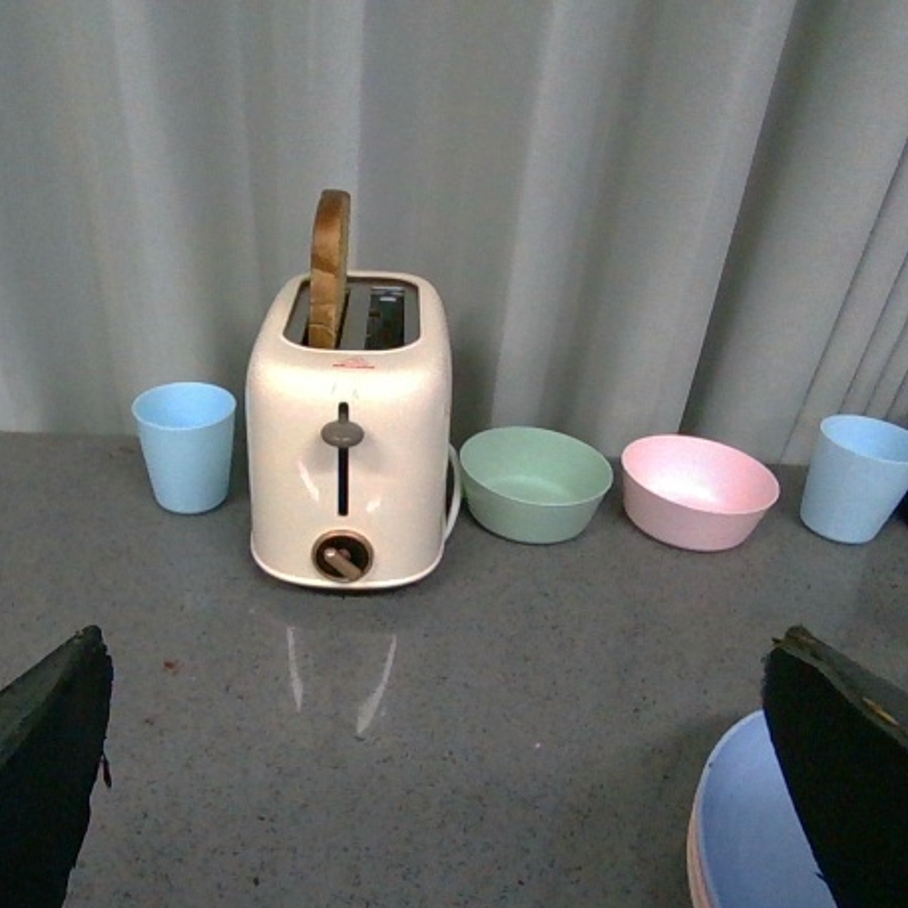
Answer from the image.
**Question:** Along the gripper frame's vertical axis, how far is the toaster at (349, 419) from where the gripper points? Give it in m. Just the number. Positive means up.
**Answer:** -0.125

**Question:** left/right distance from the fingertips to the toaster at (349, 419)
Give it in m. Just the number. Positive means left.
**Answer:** +0.017

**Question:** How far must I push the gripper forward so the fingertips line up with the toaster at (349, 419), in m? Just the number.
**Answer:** 0.340

